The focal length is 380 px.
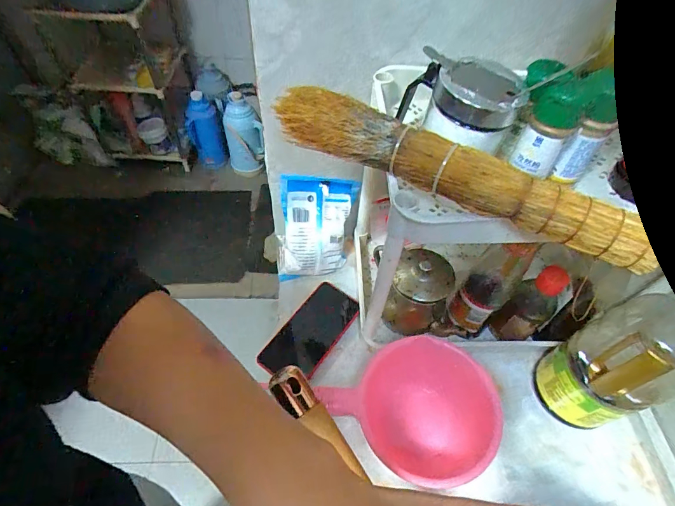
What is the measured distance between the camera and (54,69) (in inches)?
56.34

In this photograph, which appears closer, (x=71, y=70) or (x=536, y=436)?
(x=536, y=436)

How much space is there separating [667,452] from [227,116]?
1.690 meters

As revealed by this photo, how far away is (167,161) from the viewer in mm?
1777

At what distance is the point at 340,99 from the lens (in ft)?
1.044

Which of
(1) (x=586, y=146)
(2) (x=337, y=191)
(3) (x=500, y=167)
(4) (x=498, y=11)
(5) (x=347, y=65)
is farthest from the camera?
(2) (x=337, y=191)

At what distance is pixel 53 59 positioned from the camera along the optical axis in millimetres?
1395

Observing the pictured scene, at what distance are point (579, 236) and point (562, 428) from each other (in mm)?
358

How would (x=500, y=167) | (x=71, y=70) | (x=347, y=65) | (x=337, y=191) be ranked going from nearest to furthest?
(x=500, y=167), (x=347, y=65), (x=337, y=191), (x=71, y=70)

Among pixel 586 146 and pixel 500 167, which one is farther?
pixel 586 146

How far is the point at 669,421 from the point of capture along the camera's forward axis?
465mm

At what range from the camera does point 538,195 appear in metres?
0.265

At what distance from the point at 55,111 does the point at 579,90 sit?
6.108 ft

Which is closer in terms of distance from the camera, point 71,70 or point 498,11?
point 498,11

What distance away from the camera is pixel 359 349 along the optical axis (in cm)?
54.1

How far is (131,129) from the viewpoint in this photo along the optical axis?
162.6cm

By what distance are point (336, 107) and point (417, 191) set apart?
0.317ft

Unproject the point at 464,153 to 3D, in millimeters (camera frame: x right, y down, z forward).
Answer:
(94, -73, 280)

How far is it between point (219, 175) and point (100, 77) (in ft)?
1.963

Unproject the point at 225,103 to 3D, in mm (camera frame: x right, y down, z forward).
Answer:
(-487, -651, 1661)

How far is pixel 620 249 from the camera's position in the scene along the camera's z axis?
261mm

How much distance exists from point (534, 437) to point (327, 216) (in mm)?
411

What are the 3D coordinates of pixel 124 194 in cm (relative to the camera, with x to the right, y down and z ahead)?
(-102.3, -28.2, 182.4)
